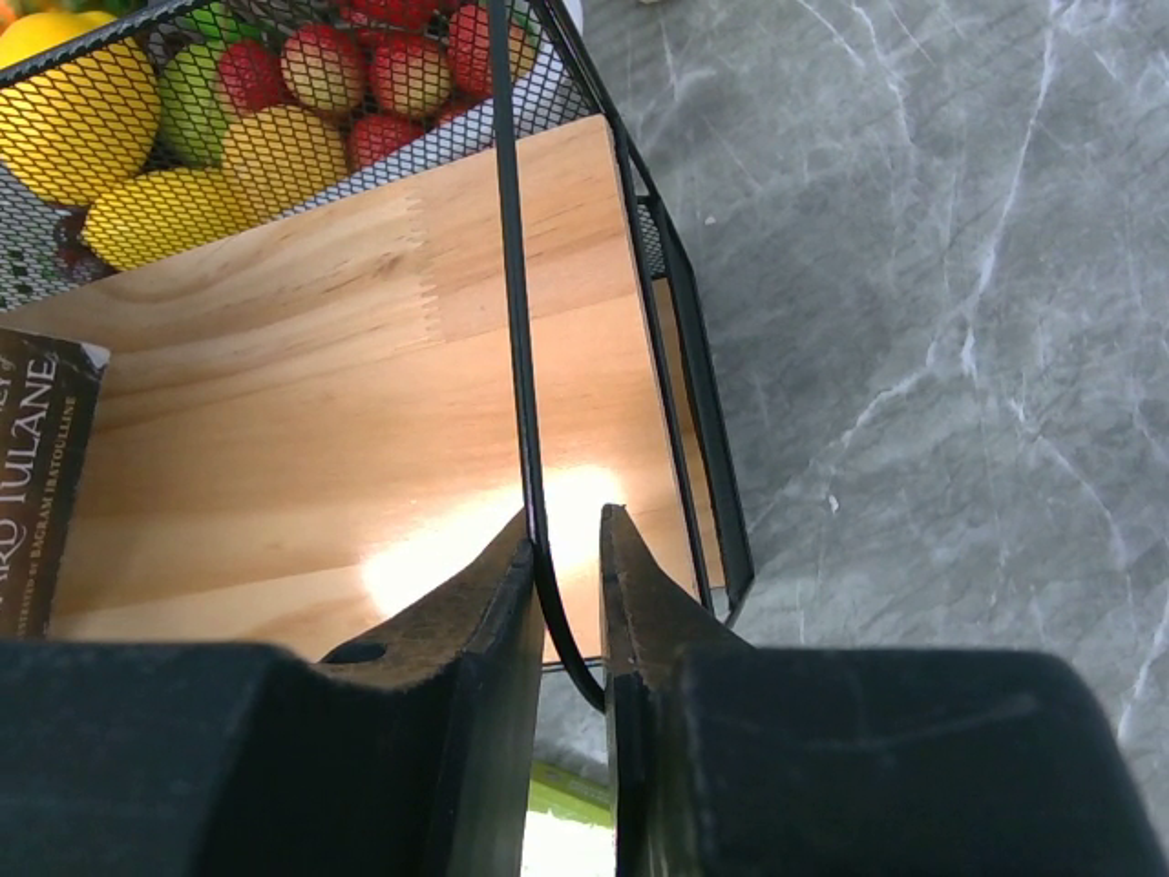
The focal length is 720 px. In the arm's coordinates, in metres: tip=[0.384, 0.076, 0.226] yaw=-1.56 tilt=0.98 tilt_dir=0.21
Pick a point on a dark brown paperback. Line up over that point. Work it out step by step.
Dark brown paperback: at (50, 379)
Going straight down, the gripper lands at: (719, 503)
Gap right in the picture ≈ -0.187 m
Gap up in the picture ≈ 0.042 m
Picture right, in the arm's axes = (cos(yaw), sin(yaw)) = (cos(-1.56), sin(-1.56)) = (0.011, -1.000)
Picture up, in the arm's axes = (-sin(yaw), cos(yaw)) = (1.000, 0.011)
Move = gap right * picture right + gap up * picture up = -0.187 * (0.011, -1.000) + 0.042 * (1.000, 0.011) = (0.040, 0.187) m
Target = tip + move = (0.384, 0.076) + (0.040, 0.187) = (0.424, 0.263) m
Distance to move = sqrt(0.040^2 + 0.187^2) = 0.191 m
Already lined up (within 0.02 m)? 0.191 >= 0.02, so no
